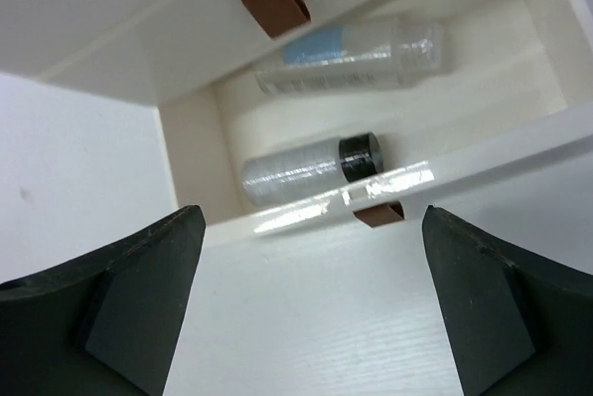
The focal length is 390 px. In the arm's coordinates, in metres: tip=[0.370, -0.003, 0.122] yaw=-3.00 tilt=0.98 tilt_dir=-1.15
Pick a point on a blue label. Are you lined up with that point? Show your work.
Blue label: pixel (314, 46)
Spot straight below the gripper: (351, 207)
Error right in the picture ~ -0.033 m
Error up in the picture ~ 0.099 m
Picture right, in the arm's axes = (cos(yaw), sin(yaw)) = (cos(-3.00), sin(-3.00)) = (-0.990, -0.141)
Picture up, in the arm's axes = (-sin(yaw), cos(yaw)) = (0.141, -0.990)
Move = error right * picture right + error up * picture up = -0.033 * (-0.990, -0.141) + 0.099 * (0.141, -0.990) = (0.047, -0.093) m
Target = tip + move = (0.370, -0.003) + (0.047, -0.093) = (0.417, -0.096) m
Length of the move = sqrt(0.047**2 + (-0.093)**2) = 0.104 m
Lined up (within 0.02 m)? 0.104 >= 0.02, so no
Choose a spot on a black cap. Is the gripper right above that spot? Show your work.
Black cap: pixel (360, 157)
Spot straight below the gripper: (351, 207)
Error right in the picture ~ -0.005 m, after correcting for the viewing angle (in raw pixels, the point is right of the landing spot)
Error up in the picture ~ 0.027 m
Picture right, in the arm's axes = (cos(yaw), sin(yaw)) = (cos(-3.00), sin(-3.00)) = (-0.990, -0.141)
Picture up, in the arm's axes = (-sin(yaw), cos(yaw)) = (0.141, -0.990)
Move = error right * picture right + error up * picture up = -0.005 * (-0.990, -0.141) + 0.027 * (0.141, -0.990) = (0.009, -0.026) m
Target = tip + move = (0.370, -0.003) + (0.009, -0.026) = (0.379, -0.029) m
Length of the move = sqrt(0.009**2 + (-0.026)**2) = 0.028 m
Lined up (within 0.02 m)? 0.028 >= 0.02, so no
